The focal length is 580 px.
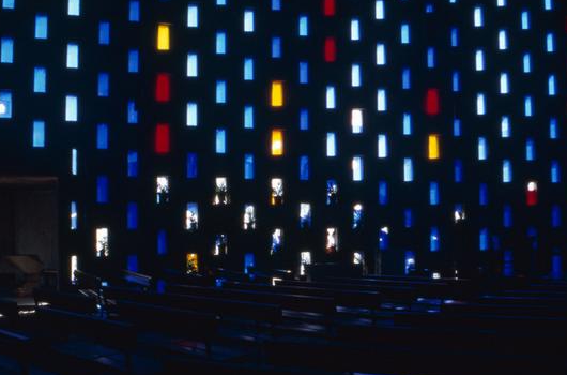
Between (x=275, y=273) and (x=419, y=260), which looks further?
(x=419, y=260)

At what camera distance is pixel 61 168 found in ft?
54.4

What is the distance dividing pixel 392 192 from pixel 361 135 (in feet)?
7.70

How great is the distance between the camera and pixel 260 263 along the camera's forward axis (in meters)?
19.1

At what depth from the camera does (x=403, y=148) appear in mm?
21472

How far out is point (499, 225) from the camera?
2252 cm

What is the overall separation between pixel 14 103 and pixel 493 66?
17.3 metres

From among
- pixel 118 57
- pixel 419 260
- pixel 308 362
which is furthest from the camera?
pixel 419 260

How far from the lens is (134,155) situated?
58.9ft

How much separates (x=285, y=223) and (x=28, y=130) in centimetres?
841

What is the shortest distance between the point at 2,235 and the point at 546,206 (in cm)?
2045

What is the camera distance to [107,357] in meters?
6.43

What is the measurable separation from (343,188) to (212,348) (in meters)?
13.7

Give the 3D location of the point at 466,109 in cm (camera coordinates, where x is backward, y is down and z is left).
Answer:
(-2250, -295, -701)

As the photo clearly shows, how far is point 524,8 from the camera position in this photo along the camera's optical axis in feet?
77.8

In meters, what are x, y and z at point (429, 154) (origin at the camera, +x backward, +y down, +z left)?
(-21.83, -1.20, -5.43)

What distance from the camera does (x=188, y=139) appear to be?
61.3 feet

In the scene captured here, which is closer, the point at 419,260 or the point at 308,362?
the point at 308,362

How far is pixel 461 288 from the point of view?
909 cm

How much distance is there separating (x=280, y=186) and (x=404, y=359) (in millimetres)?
16071

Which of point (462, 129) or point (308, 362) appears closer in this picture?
point (308, 362)

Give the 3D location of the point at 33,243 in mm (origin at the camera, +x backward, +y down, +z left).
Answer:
(-19445, 1900, 8434)

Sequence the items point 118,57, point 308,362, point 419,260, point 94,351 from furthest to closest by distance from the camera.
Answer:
point 419,260
point 118,57
point 94,351
point 308,362
